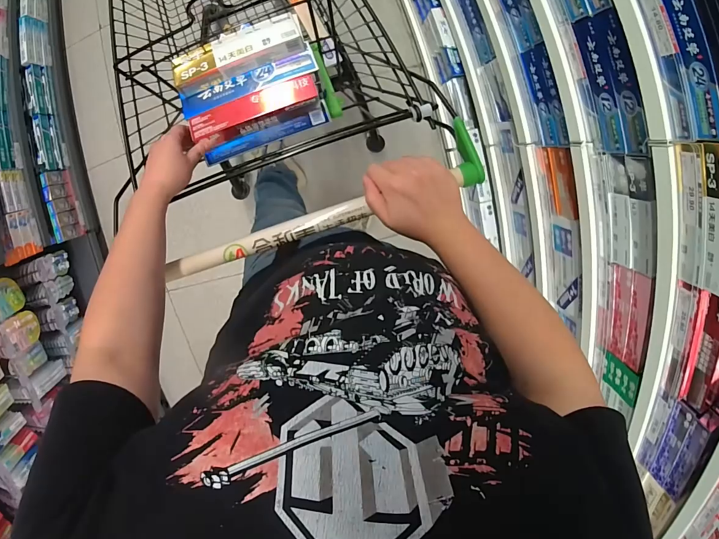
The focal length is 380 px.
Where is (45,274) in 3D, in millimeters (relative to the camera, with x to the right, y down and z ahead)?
(-1054, 35, 959)

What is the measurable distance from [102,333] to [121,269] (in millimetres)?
79

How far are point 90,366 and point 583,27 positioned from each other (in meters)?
0.827

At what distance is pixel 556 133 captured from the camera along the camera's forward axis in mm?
687

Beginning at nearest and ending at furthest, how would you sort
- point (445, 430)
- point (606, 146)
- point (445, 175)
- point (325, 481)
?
1. point (325, 481)
2. point (445, 430)
3. point (445, 175)
4. point (606, 146)

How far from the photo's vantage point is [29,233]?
2.914ft

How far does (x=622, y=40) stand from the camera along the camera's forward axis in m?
0.385

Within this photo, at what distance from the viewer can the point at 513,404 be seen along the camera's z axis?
10.45 inches

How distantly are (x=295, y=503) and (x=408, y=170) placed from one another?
1.175 ft

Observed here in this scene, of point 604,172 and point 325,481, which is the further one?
point 604,172

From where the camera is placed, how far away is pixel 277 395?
0.764 feet

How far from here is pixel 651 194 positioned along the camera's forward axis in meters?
0.456

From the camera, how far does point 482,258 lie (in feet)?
1.387

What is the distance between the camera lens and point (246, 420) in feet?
0.685

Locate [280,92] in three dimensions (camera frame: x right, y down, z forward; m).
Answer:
(-0.110, -0.260, 0.505)

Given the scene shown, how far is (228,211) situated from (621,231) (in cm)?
115.9

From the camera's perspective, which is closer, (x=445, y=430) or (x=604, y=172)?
(x=445, y=430)

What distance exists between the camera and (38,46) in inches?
32.84

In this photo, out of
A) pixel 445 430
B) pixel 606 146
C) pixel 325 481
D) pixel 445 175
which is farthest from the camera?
pixel 606 146

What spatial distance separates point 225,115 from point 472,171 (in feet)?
1.191

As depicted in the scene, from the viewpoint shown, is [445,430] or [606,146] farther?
[606,146]

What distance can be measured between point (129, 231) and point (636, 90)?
729mm

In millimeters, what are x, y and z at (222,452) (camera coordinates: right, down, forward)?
(-74, 106, 188)
